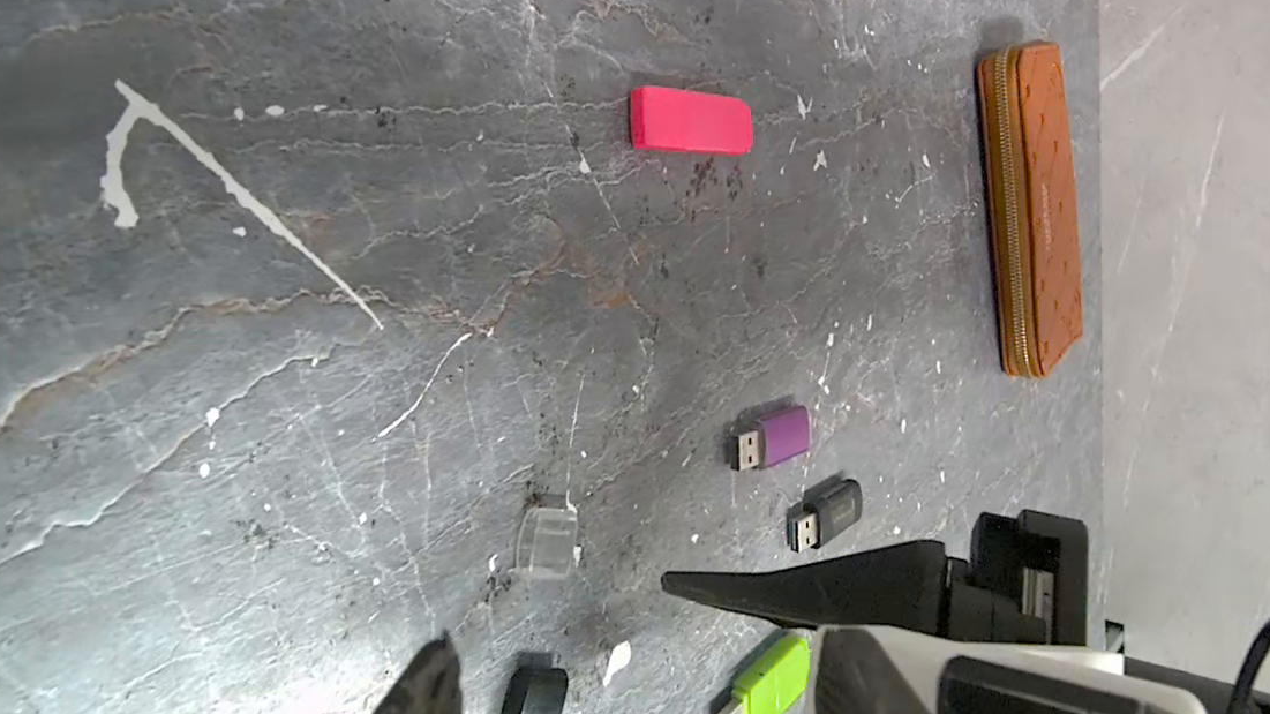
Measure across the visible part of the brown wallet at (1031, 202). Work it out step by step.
True size ≈ 18.9 cm
Edges: (1019, 46), (1046, 374)
Apparent size = √((1046 - 1019)² + (374 - 46)²) = 329 px
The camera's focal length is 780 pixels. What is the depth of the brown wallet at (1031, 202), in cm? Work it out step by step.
Depth = focal length × true size / apparent size = 780 × 18.9 / 329 = 44.8 cm
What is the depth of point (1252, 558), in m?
0.679
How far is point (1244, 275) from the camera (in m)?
0.686
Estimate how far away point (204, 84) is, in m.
0.154
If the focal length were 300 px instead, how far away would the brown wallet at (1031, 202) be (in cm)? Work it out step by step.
Depth = focal length × true size / apparent size = 300 × 18.9 / 329 = 17.2 cm
